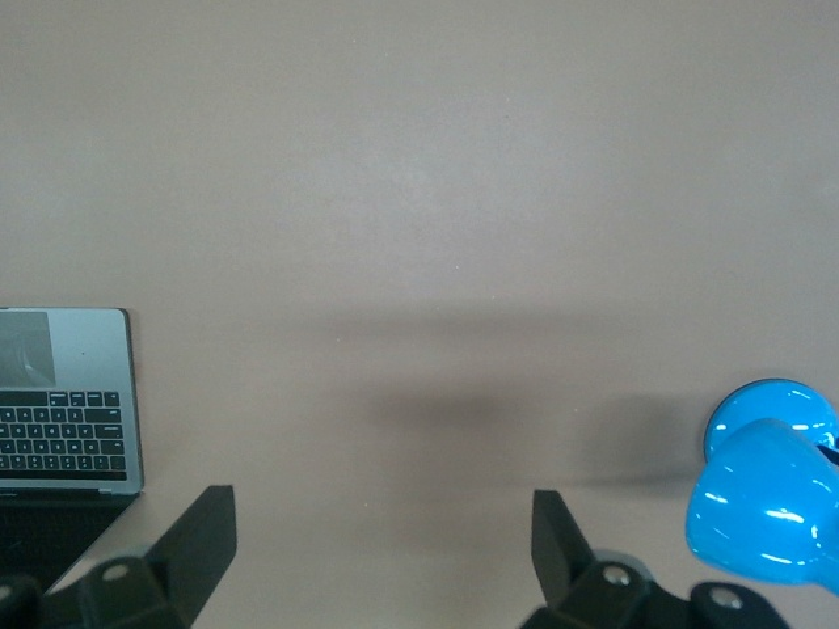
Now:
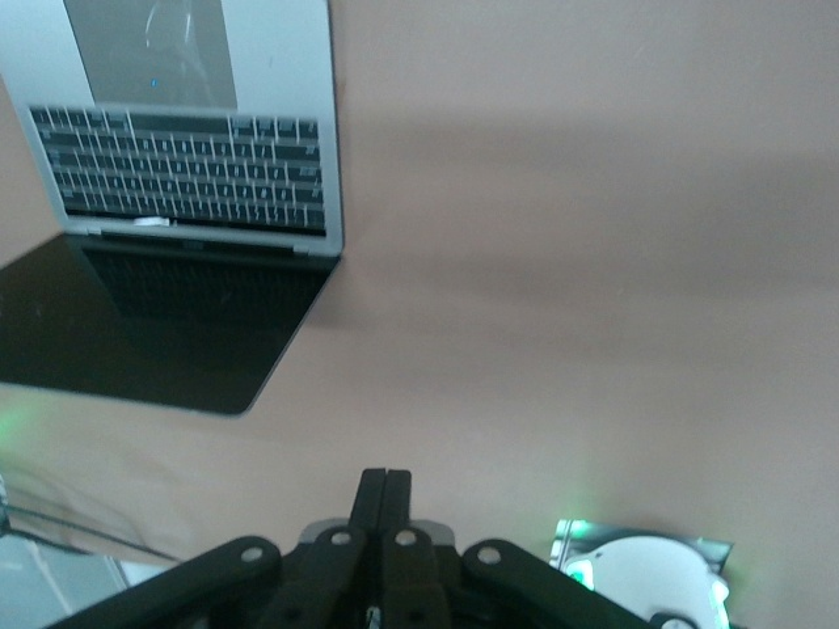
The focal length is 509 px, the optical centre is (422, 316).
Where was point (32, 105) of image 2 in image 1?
out of view
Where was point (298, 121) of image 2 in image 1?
[103, 393]
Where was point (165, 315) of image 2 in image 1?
out of view
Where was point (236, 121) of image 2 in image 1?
[54, 392]
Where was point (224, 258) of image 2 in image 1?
[34, 504]
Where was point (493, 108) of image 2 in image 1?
[249, 377]
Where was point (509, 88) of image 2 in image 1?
[258, 364]
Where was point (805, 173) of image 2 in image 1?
[468, 410]
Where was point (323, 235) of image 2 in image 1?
[124, 477]
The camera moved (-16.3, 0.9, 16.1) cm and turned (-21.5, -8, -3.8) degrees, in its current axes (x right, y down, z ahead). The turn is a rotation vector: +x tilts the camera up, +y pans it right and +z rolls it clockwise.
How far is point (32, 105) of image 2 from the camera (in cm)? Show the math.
Match in image 1: out of view, so can't triangulate
Estimated depth ~ 45.2 cm
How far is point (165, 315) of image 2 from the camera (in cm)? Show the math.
Match in image 1: out of view, so can't triangulate
Estimated depth ~ 40.2 cm
